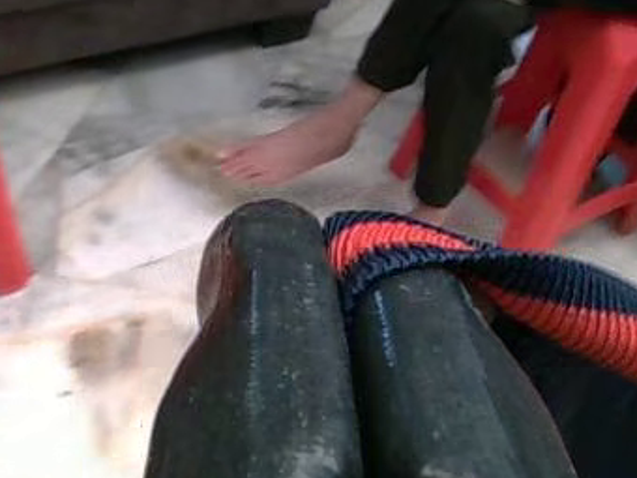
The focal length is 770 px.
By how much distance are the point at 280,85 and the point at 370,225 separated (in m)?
1.43

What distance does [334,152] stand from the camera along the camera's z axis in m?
1.14

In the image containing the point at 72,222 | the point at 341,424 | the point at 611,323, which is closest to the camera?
the point at 341,424

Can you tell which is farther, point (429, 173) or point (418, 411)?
point (429, 173)

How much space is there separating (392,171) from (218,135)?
0.32 m

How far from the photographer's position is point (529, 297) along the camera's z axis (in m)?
0.08

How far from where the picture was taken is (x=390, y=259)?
2.94 inches

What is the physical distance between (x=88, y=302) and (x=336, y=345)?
3.348ft

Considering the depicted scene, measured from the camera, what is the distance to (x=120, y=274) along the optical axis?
3.533 ft

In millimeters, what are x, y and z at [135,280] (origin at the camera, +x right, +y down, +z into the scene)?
(-262, 59, 1078)

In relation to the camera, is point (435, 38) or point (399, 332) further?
point (435, 38)

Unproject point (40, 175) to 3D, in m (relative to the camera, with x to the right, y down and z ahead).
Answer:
(-0.442, -0.100, 1.176)

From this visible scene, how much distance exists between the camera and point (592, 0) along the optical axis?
0.94 metres

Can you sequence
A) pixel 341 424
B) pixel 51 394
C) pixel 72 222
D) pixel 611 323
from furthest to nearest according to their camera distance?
pixel 72 222, pixel 51 394, pixel 611 323, pixel 341 424

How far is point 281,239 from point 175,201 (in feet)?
3.77

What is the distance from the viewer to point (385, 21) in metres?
1.01

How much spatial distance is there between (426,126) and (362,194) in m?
0.28

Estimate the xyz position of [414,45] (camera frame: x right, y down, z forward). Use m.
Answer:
(0.125, -0.251, 0.988)

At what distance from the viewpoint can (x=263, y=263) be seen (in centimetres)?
7.2

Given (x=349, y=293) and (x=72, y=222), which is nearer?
(x=349, y=293)

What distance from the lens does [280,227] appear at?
0.256 ft

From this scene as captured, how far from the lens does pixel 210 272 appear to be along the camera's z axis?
3.42 inches

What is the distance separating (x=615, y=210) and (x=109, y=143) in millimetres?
907
